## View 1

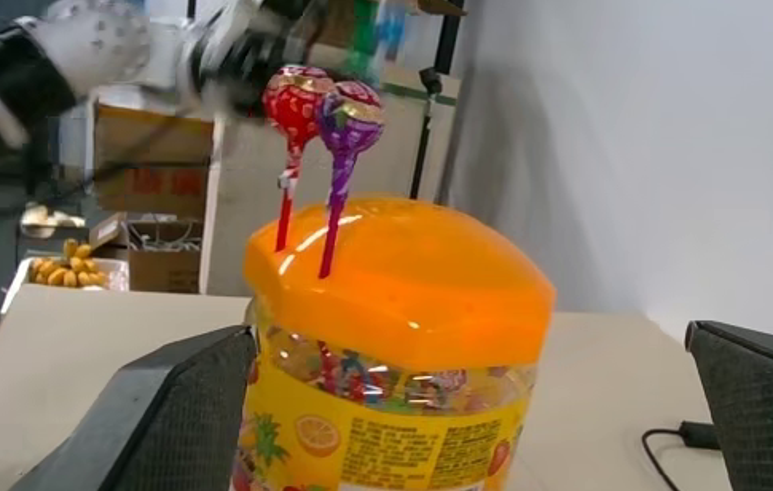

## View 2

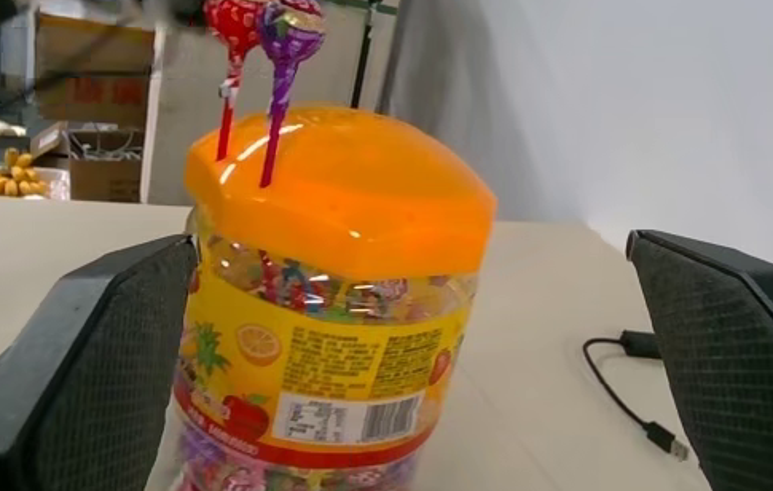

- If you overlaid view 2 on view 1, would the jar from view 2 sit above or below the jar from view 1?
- Above
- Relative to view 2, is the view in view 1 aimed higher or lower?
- Higher
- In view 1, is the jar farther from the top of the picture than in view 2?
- Yes
